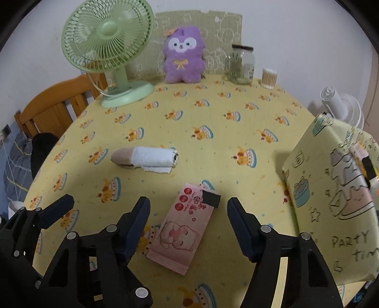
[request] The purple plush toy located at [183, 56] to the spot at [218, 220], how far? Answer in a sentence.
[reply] The distance from the purple plush toy located at [183, 56] to the spot at [218, 220] is 0.444 meters.
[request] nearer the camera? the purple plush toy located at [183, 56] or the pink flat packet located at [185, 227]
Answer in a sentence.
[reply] Depth-wise, of the purple plush toy located at [183, 56] and the pink flat packet located at [185, 227], the nearer is the pink flat packet.
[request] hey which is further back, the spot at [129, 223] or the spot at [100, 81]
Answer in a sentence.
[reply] Comparing the spot at [100, 81] and the spot at [129, 223], the more distant object is the spot at [100, 81].
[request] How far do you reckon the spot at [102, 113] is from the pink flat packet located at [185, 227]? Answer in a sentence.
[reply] In the real scene, the spot at [102, 113] and the pink flat packet located at [185, 227] are separated by 0.356 meters, point to point.
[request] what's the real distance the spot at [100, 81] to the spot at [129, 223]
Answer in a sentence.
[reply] The straight-line distance between the spot at [100, 81] and the spot at [129, 223] is 0.619 meters.
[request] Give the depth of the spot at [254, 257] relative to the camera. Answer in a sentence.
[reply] Measured from the camera, the spot at [254, 257] is 0.061 meters away.
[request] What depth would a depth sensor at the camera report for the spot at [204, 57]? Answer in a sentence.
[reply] The camera is separated from the spot at [204, 57] by 0.444 meters.
